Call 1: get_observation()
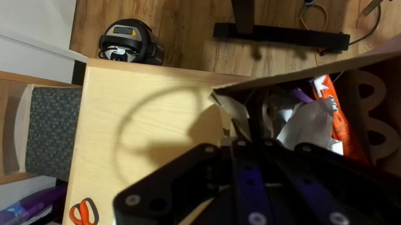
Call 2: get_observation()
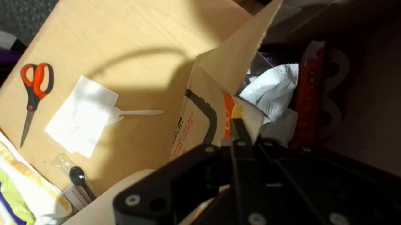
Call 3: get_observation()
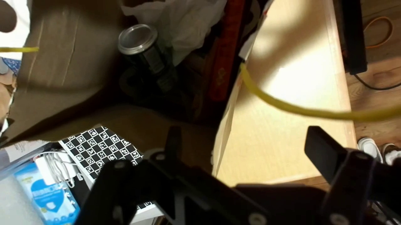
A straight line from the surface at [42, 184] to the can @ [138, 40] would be 58.5 centimeters long.
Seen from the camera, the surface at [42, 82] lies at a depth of 21.1 centimeters.
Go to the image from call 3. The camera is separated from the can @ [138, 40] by 29.5 centimeters.
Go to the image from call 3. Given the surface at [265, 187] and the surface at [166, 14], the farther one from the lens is the surface at [166, 14].
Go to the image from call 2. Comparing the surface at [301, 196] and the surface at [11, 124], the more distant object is the surface at [11, 124].
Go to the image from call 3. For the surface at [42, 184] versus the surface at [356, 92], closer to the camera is the surface at [42, 184].
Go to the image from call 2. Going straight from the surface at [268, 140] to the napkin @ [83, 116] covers 51.3 centimeters.
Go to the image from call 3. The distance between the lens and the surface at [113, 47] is 30.4 centimeters.
